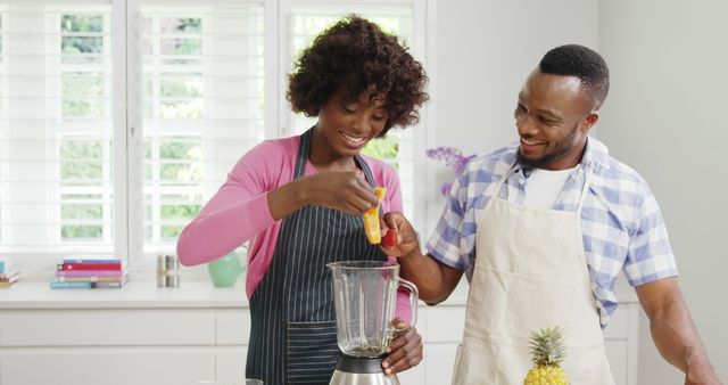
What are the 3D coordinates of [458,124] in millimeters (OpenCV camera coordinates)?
(407, -290, 3674)

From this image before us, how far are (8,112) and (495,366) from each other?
2558mm

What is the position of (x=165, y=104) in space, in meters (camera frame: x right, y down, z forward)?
(-0.87, -0.39, 3.77)

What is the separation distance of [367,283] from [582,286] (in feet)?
1.77

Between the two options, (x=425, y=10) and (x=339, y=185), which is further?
(x=425, y=10)

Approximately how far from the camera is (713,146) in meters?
2.73

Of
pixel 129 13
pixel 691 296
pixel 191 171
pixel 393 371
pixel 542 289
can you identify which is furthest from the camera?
pixel 191 171

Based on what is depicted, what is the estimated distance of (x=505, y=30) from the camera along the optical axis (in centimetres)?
367

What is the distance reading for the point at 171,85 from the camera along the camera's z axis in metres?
3.67

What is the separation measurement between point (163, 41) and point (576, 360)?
280 cm

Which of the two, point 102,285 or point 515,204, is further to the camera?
point 102,285

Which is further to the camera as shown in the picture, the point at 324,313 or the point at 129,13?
the point at 129,13

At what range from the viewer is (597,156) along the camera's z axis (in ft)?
6.02

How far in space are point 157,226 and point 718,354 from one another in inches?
86.6

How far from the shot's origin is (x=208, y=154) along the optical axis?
141 inches

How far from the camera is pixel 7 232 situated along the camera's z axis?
141 inches

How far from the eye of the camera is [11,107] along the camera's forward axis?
3533 mm

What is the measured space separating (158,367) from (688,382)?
2.03 meters

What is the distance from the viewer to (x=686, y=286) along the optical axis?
2.88 m

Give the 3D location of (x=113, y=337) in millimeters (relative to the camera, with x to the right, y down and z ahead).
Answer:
(-904, 523, 3088)

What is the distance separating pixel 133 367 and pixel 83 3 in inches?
58.8

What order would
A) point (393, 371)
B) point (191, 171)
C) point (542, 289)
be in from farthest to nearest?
point (191, 171) > point (542, 289) > point (393, 371)

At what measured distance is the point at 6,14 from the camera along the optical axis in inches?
140
